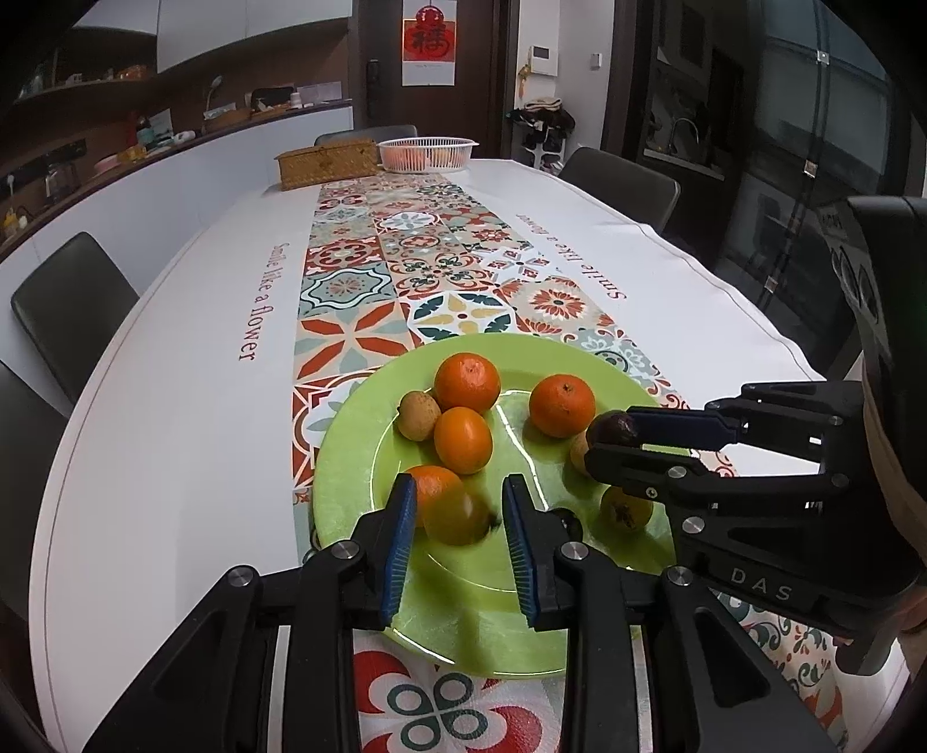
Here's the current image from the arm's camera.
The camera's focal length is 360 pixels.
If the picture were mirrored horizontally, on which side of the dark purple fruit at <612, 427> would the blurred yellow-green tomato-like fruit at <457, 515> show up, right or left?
Right.
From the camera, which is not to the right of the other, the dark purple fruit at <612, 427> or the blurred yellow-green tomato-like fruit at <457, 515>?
The blurred yellow-green tomato-like fruit.
